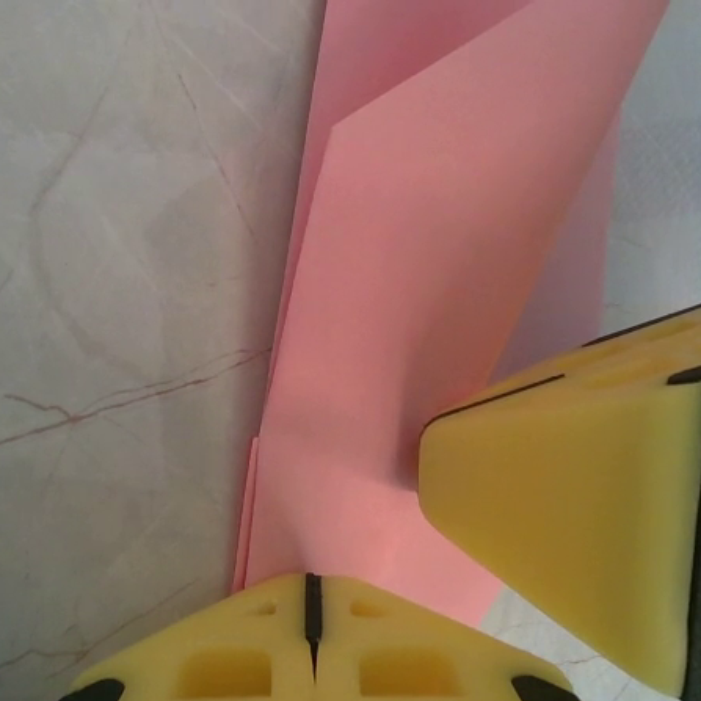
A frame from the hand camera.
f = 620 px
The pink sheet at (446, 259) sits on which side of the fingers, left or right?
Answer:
Right, as far as I can tell.
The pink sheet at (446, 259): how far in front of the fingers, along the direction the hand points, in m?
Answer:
Still 0.029 m.
